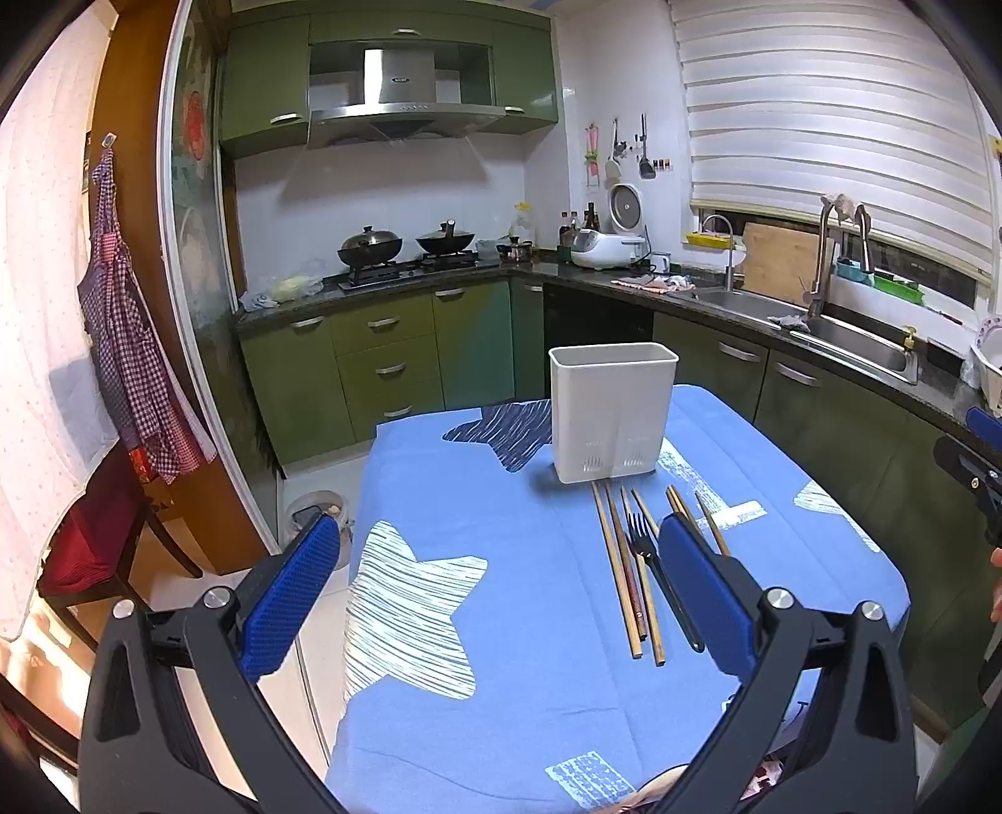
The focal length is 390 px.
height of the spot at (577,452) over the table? 1.9in
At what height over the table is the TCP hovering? 8.6in
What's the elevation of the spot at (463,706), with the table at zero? 0.0in
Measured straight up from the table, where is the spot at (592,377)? 5.7in
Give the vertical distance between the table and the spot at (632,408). 4.0in
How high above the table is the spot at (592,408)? 4.2in
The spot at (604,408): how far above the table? 4.1in
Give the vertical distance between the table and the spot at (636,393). 4.8in
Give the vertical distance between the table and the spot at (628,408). 4.0in
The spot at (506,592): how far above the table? 0.0in
